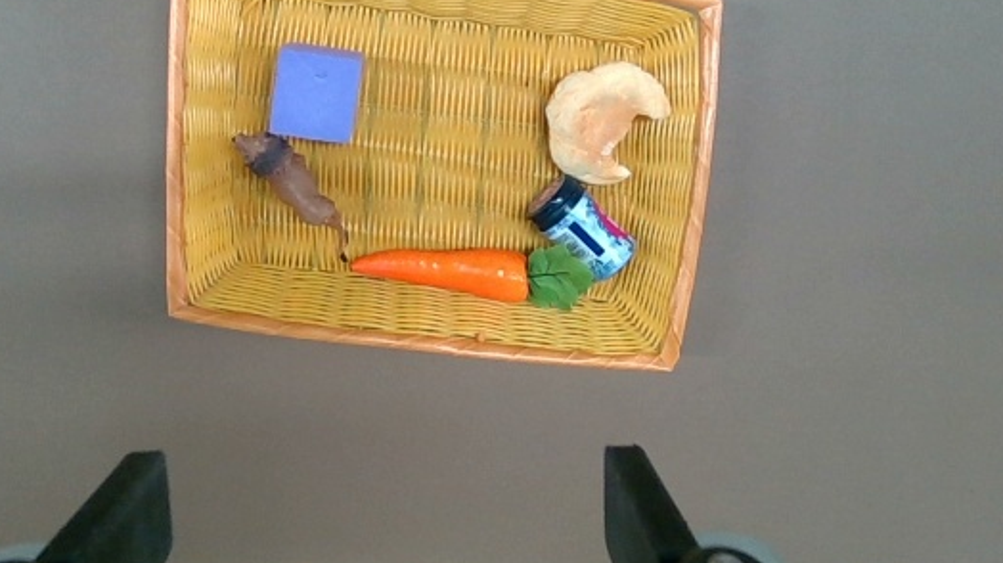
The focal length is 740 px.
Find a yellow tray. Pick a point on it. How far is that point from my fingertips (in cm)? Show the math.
Where the fingertips would meet: at (390, 458), depth ≈ 16.4 cm
Yellow tray: at (466, 43), depth ≈ 58.1 cm
Ahead = object depth - fingertip depth = 58.1 - 16.4 = 41.7 cm
Right of the fingertips ≈ 3.2 cm
Down from the fingertips ≈ -17.4 cm
Distance = sqrt(ahead^2 + right^2 + down^2) = sqrt(41.7^2 + 3.2^2 + (-17.4)^2) = 45.3 cm
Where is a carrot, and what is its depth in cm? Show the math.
Location: (487, 272)
Edges: (359, 257), (527, 278)
Apparent size = sqrt((527 - 359)^2 + (278 - 257)^2) = 169 px
Actual size ≈ 13.4 cm
Distance = focal length * actual size / apparent size = 740 * 13.4 / 169 = 58.7 cm
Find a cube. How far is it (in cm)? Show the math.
Location: (316, 85)
Edges: (310, 139), (322, 46)
Apparent size = sqrt((322 - 310)^2 + (139 - 46)^2) = 94 px
Actual size ≈ 6.7 cm
Distance = focal length * actual size / apparent size = 740 * 6.7 / 94 = 52.7 cm
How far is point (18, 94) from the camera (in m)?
0.584
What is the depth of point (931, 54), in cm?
58.9
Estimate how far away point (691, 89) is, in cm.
54.6
